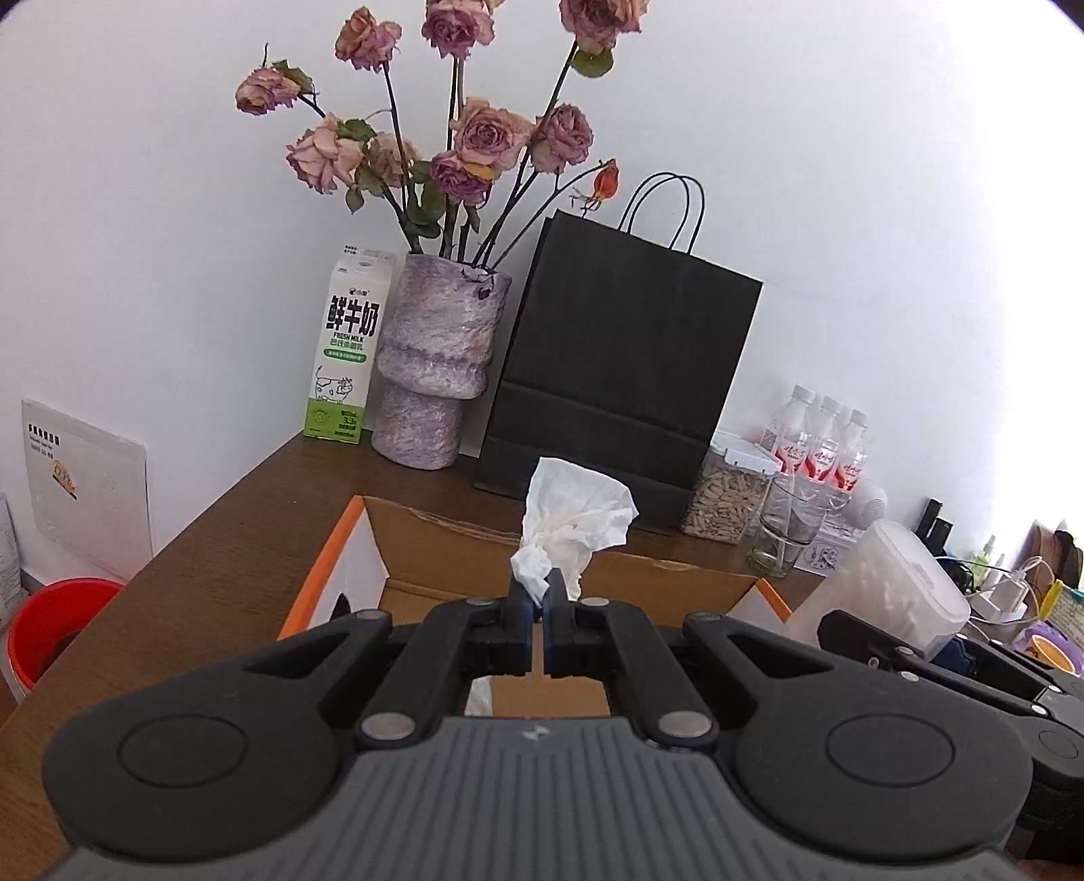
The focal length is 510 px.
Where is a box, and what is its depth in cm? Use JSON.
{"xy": [356, 307], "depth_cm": 53.1}
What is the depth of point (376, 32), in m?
0.337
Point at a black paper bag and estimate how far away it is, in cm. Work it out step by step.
Location: (630, 335)
Opposite edges: (509, 346), (721, 407)
Size in pixels = √((721 - 509)² + (407 - 346)²) = 221 px
Physical size ≈ 24.9 cm
Distance from the camera = focal length · physical size / size in pixels = 510 · 24.9 / 221 = 57.5 cm
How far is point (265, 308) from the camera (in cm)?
61.6
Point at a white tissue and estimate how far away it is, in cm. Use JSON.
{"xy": [581, 512], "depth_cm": 16.9}
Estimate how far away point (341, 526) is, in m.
0.291
